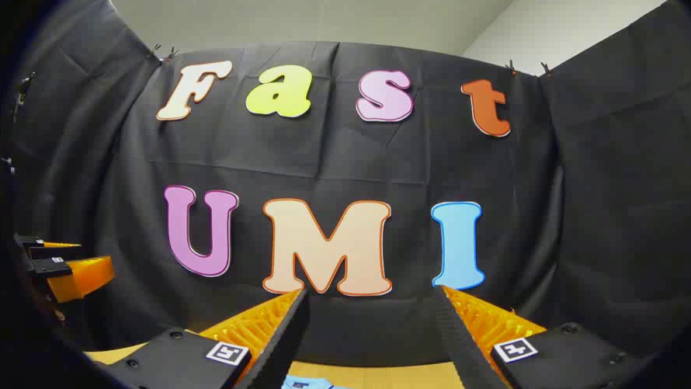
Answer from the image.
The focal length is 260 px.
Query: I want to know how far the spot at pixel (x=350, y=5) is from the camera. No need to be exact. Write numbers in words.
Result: One hundred fifty-three centimetres.
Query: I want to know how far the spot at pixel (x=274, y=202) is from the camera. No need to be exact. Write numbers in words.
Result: Seventy centimetres.
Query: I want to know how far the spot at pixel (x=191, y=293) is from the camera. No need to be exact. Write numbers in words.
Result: Sixty-two centimetres.
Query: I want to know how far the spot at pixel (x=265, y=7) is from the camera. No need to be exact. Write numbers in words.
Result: One hundred forty-seven centimetres.
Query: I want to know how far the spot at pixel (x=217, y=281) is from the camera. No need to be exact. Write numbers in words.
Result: Sixty-five centimetres.
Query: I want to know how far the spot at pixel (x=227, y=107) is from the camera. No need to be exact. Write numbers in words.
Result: Seventy-two centimetres.
